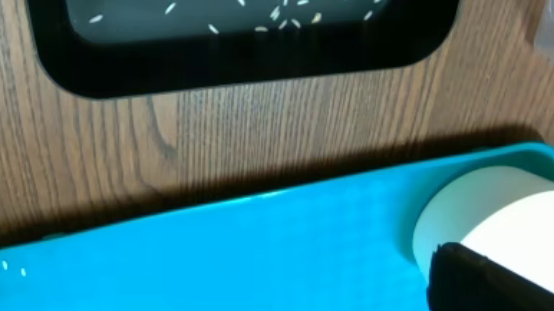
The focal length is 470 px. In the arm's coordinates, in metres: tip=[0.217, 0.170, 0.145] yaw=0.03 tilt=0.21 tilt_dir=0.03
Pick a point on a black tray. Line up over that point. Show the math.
Black tray: at (148, 52)
Spot straight below the gripper: (143, 31)
Gap right in the image ~ 0.002 m
Gap up in the image ~ -0.009 m
Image right, in the arm's axes = (cos(yaw), sin(yaw)) = (cos(0.03), sin(0.03)) = (1.000, 0.030)
Image up, in the arm's axes = (-sin(yaw), cos(yaw)) = (-0.030, 1.000)
Move = gap right * image right + gap up * image up = 0.002 * (1.000, 0.030) + (-0.009) * (-0.030, 1.000) = (0.002, -0.009) m
Goal = tip + move = (0.217, 0.170) + (0.002, -0.009) = (0.219, 0.161) m
Length of the move = sqrt(0.002**2 + (-0.009)**2) = 0.009 m
Lined up already (within 0.02 m)? 0.009 < 0.02, so yes
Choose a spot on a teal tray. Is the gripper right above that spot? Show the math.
Teal tray: at (276, 271)
Spot straight below the gripper: (143, 31)
Gap right in the image ~ 0.082 m
Gap up in the image ~ -0.179 m
Image right, in the arm's axes = (cos(yaw), sin(yaw)) = (cos(0.03), sin(0.03)) = (1.000, 0.030)
Image up, in the arm's axes = (-sin(yaw), cos(yaw)) = (-0.030, 1.000)
Move = gap right * image right + gap up * image up = 0.082 * (1.000, 0.030) + (-0.179) * (-0.030, 1.000) = (0.087, -0.177) m
Goal = tip + move = (0.217, 0.170) + (0.087, -0.177) = (0.304, -0.007) m
Length of the move = sqrt(0.087**2 + (-0.177)**2) = 0.197 m
Lined up (within 0.02 m)? 0.197 >= 0.02, so no
